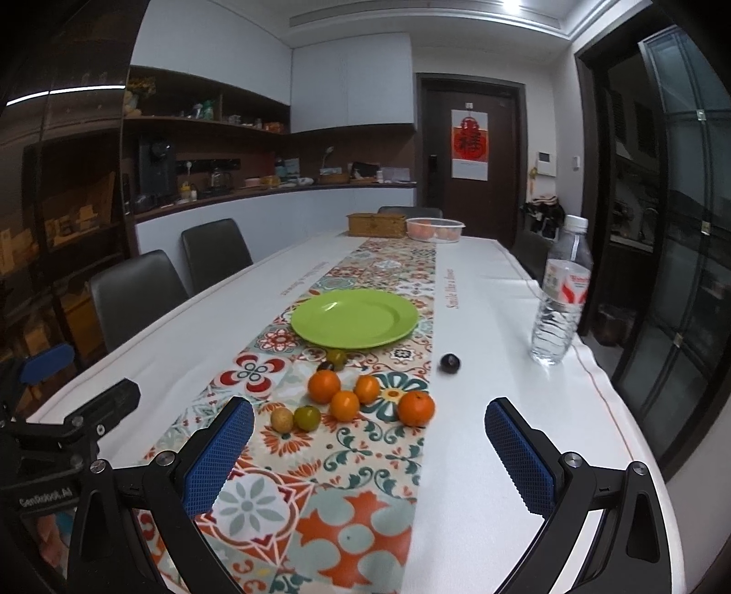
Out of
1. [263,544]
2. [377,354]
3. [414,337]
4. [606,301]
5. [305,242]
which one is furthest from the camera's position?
[606,301]

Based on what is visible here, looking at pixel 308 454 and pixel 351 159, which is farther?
pixel 351 159

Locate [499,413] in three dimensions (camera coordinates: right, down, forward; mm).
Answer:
(48, 37, 93)

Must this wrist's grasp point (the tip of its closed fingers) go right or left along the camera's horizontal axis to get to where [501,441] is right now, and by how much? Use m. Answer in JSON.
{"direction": "right", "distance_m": 0.048}

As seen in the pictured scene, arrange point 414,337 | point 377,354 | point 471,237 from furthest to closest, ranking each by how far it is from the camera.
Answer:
point 471,237 → point 414,337 → point 377,354

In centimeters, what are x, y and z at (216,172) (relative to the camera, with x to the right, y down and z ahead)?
(-103.5, -96.0, 152.1)

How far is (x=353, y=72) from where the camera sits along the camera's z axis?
160.4 cm

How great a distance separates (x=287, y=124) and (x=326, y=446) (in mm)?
2526

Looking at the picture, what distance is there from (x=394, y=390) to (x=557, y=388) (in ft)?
0.758

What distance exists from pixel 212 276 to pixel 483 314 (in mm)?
1123

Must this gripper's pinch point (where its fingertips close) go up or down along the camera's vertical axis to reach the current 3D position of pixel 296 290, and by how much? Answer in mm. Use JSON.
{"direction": "up", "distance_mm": 93}

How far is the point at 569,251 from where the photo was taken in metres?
0.302

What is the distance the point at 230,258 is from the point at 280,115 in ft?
5.365

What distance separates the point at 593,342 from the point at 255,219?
251.9cm

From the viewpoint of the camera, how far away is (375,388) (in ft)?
1.021

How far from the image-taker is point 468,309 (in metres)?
0.544

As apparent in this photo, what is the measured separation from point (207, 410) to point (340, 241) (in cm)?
95.6

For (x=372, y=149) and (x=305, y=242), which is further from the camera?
(x=372, y=149)

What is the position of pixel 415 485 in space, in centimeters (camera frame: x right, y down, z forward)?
(4.1, 15.2, 21.7)

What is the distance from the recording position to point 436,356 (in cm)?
40.2

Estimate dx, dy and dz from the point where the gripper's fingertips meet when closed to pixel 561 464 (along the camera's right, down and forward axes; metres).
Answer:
(0.055, 0.007, -0.069)

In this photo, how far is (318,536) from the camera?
0.559 ft

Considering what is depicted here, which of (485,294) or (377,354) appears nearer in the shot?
(377,354)

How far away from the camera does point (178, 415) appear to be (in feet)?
0.914

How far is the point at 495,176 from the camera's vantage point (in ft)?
7.046

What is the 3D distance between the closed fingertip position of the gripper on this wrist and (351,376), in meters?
0.240

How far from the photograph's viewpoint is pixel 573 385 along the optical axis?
318 mm
